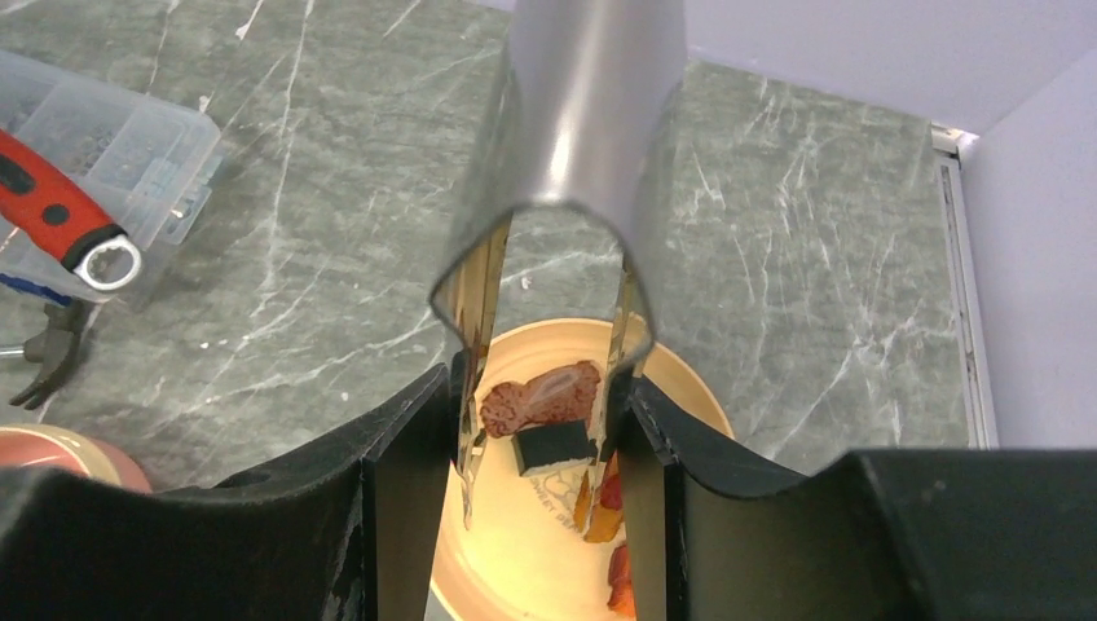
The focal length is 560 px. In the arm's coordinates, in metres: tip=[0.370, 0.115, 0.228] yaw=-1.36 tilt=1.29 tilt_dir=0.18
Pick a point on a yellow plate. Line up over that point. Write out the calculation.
Yellow plate: at (519, 569)
Where the gripper would land: (506, 477)
Error right in the picture: about 0.009 m
Error up in the picture: about -0.052 m
Picture right, in the arm's axes = (cos(yaw), sin(yaw)) = (cos(-1.36), sin(-1.36)) = (0.209, -0.978)
Picture up, in the arm's axes = (-sin(yaw), cos(yaw)) = (0.978, 0.209)
Move = error right * picture right + error up * picture up = 0.009 * (0.209, -0.978) + (-0.052) * (0.978, 0.209) = (-0.049, -0.020) m
Target = tip + move = (0.370, 0.115) + (-0.049, -0.020) = (0.321, 0.095) m
Length of the move = sqrt((-0.049)^2 + (-0.020)^2) = 0.053 m
Lined up to begin with (within 0.02 m)? 0.053 >= 0.02, so no
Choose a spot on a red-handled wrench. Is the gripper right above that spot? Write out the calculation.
Red-handled wrench: at (47, 206)
Where the gripper would land: (506, 477)
Error right in the picture: about -0.260 m
Error up in the picture: about 0.128 m
Picture right, in the arm's axes = (cos(yaw), sin(yaw)) = (cos(-1.36), sin(-1.36)) = (0.209, -0.978)
Picture up, in the arm's axes = (-sin(yaw), cos(yaw)) = (0.978, 0.209)
Move = error right * picture right + error up * picture up = -0.260 * (0.209, -0.978) + 0.128 * (0.978, 0.209) = (0.071, 0.281) m
Target = tip + move = (0.370, 0.115) + (0.071, 0.281) = (0.441, 0.396) m
Length of the move = sqrt(0.071^2 + 0.281^2) = 0.290 m
Lined up (within 0.02 m)? 0.290 >= 0.02, so no
